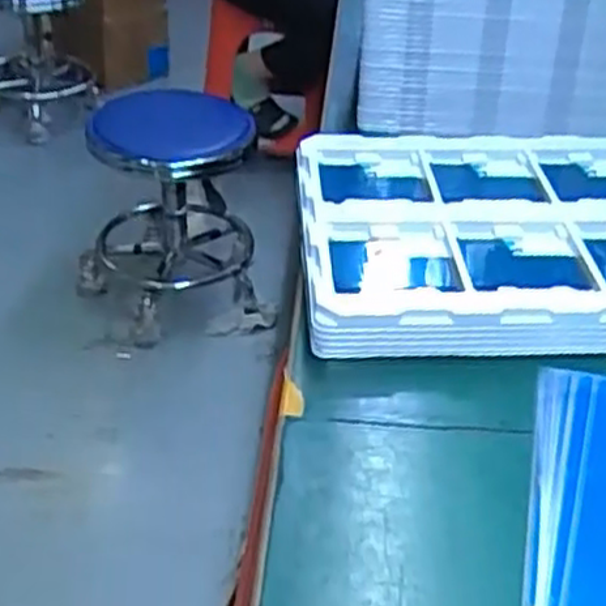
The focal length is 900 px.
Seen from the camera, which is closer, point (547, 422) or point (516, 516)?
point (516, 516)

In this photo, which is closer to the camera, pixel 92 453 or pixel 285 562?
pixel 285 562

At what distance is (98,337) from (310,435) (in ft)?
4.44

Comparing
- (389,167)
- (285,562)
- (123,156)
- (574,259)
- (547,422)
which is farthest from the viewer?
(123,156)

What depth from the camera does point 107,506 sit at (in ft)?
4.79

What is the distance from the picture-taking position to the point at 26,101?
2.50m

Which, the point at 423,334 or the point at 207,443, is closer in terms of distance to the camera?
the point at 423,334

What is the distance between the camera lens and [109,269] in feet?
6.25

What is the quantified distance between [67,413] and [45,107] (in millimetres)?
1163

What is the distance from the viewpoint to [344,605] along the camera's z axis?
467 millimetres

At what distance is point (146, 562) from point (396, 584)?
97.8 centimetres

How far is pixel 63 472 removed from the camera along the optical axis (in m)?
1.50

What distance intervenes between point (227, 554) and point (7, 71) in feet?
6.20

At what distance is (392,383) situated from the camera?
0.62 metres

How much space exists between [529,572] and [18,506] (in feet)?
3.86

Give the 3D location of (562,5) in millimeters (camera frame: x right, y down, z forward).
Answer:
(232, -266, 780)

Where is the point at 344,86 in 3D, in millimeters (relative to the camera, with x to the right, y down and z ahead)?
(47, -246, 1008)

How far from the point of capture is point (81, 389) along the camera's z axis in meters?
1.75

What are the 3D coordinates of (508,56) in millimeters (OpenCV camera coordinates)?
(192, -230, 821)

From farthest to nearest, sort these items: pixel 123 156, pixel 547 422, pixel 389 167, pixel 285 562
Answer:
1. pixel 123 156
2. pixel 389 167
3. pixel 547 422
4. pixel 285 562

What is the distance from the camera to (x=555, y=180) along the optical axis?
779 millimetres

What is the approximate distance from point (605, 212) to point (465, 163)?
0.452 feet

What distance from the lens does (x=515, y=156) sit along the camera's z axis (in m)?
0.79
